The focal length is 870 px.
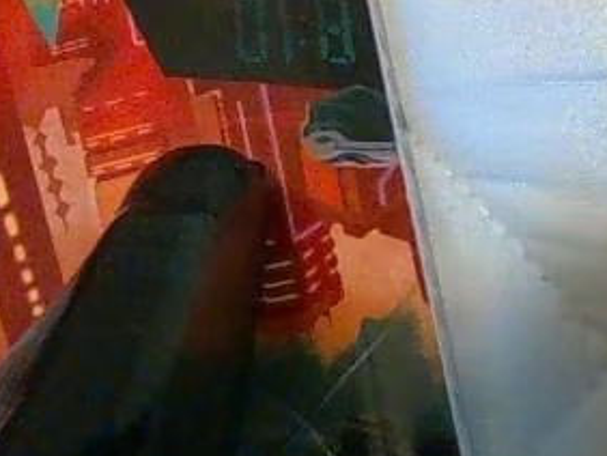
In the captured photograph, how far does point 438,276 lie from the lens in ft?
0.345

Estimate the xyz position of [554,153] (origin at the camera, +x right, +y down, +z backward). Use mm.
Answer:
(31, -9, -106)

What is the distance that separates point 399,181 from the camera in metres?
0.108

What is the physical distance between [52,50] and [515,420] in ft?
0.264

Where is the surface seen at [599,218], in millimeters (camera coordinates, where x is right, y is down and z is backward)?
(36, -1, -103)

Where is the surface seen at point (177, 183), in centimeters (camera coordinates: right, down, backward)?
(-1.2, -0.5, -9.1)

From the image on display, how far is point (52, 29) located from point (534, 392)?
0.083m

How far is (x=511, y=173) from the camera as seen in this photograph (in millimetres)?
107

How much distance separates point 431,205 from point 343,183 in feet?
0.037

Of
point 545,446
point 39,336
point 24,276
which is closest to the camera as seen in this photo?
point 39,336

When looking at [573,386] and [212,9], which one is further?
[212,9]

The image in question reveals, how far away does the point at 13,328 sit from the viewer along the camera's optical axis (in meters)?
0.119

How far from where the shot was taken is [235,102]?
0.116 m

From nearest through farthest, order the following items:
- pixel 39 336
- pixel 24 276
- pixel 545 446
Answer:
1. pixel 39 336
2. pixel 545 446
3. pixel 24 276

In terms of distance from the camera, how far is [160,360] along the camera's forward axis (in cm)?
6.8

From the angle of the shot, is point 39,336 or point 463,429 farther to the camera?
point 463,429

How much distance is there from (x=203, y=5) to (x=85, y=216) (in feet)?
0.106

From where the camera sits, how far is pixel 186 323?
71 mm

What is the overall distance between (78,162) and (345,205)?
3.8 cm

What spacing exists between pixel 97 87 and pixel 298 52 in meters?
0.029

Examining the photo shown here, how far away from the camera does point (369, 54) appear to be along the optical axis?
114 millimetres

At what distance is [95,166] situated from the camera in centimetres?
12.1

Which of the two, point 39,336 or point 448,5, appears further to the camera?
point 448,5
